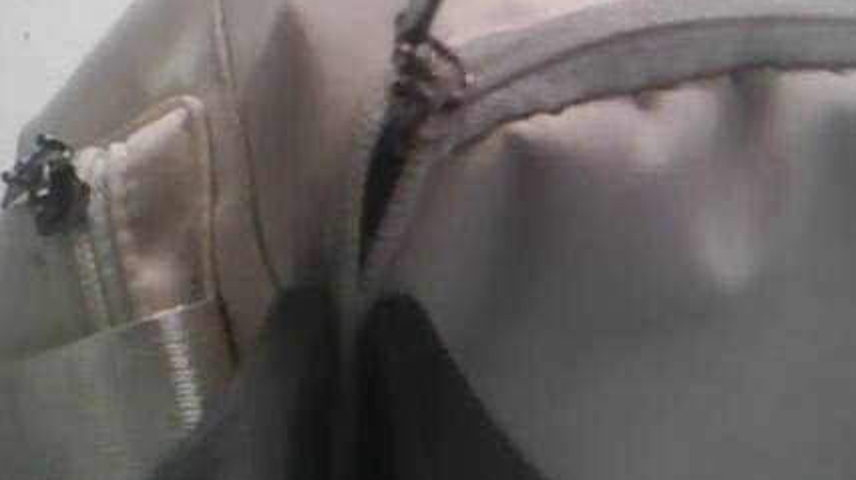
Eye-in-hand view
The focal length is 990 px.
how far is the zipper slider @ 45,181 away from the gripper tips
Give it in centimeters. I estimate 6 cm.
